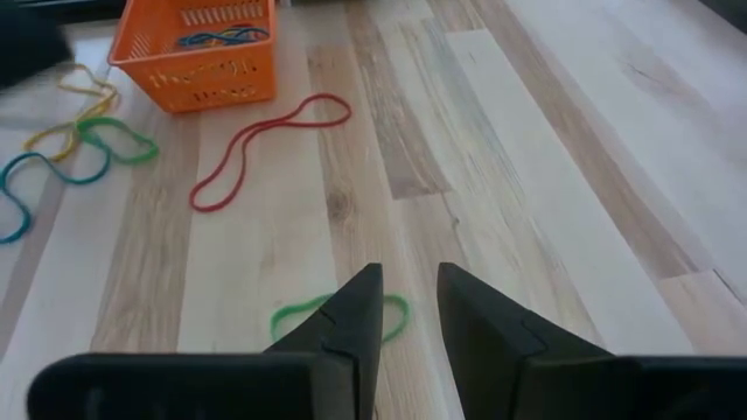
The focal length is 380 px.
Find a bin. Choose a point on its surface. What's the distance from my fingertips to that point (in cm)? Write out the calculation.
Where the fingertips would meet: pixel (412, 277), depth ≈ 10.9 cm
Bin: pixel (200, 53), depth ≈ 25.3 cm
Forward = object depth − fingertip depth = 25.3 − 10.9 = 14.4 cm
Right of the fingertips ≈ -12.8 cm
Down from the fingertips ≈ -12.6 cm
Distance = √(forward² + right² + down²) = √(14.4² + (-12.8)² + (-12.6)²) = 23.0 cm
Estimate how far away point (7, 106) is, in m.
0.313
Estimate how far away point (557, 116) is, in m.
0.293
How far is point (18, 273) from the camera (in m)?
0.225
